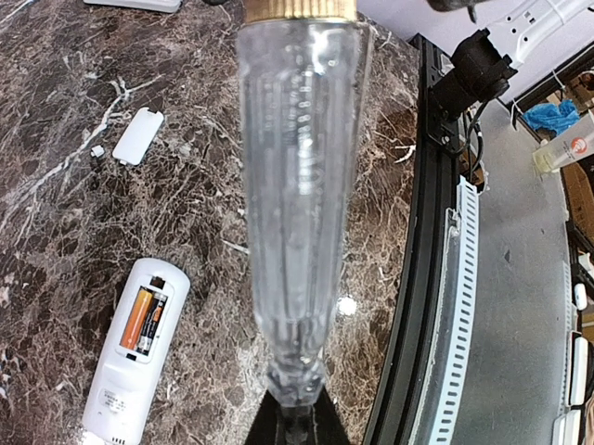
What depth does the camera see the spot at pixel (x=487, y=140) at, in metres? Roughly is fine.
0.49
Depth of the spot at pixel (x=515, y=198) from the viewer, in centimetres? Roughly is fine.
46
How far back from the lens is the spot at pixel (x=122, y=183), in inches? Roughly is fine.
9
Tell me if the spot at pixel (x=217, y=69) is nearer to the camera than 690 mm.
Yep
